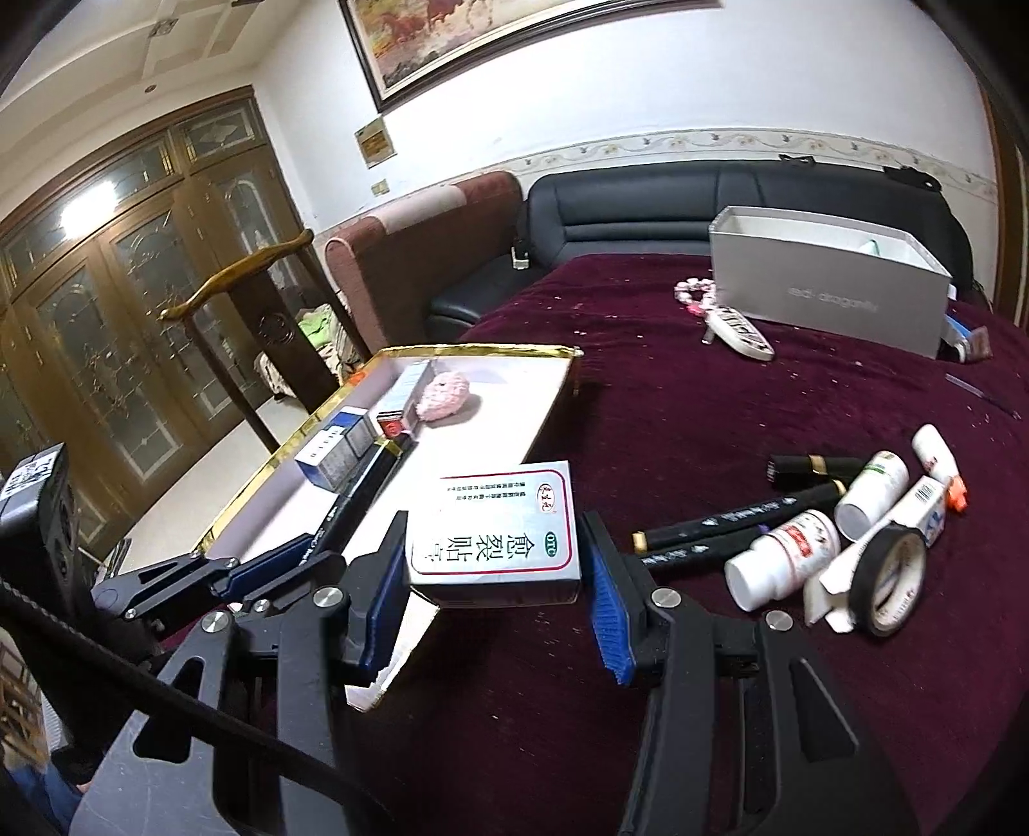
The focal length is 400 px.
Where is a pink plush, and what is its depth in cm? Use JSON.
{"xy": [444, 396], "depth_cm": 35.2}
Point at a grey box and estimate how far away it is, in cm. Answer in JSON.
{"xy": [784, 265], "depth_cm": 29.7}
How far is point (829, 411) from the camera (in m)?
0.236
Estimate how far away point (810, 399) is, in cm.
25.3
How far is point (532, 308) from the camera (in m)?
0.520
